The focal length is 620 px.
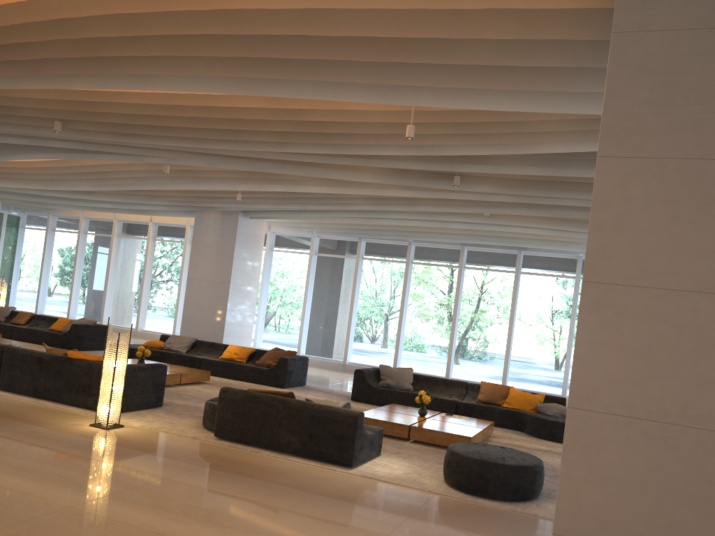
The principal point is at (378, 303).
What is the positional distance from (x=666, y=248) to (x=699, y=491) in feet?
3.72

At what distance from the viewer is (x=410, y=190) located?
9826mm

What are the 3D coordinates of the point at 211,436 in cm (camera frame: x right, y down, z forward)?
(-185, 147, 687)

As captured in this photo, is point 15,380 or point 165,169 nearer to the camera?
point 15,380

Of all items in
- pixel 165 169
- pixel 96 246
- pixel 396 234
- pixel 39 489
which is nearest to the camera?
pixel 39 489

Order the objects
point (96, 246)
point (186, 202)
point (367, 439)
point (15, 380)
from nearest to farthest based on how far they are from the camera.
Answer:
1. point (367, 439)
2. point (15, 380)
3. point (186, 202)
4. point (96, 246)

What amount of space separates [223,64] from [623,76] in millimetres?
3868

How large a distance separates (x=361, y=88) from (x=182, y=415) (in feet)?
15.2

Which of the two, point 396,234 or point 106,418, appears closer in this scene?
point 106,418

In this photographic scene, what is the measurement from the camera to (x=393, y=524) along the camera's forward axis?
187 inches

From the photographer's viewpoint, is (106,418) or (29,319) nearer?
(106,418)

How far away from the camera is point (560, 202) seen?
904cm

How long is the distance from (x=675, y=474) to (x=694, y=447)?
0.50 feet

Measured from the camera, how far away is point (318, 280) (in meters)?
16.8

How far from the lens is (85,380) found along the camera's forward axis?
746cm

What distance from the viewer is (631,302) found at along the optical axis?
2.98 meters

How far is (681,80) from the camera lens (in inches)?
116

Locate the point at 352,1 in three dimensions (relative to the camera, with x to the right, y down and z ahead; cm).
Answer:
(-20, -226, 463)

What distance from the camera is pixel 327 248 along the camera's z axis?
16.8 meters

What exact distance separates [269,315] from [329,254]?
97.5 inches

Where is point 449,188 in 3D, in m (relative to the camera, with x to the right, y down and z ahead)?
(1.01, -1.67, 8.92)

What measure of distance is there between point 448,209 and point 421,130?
3680mm

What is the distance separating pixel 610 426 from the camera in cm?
298
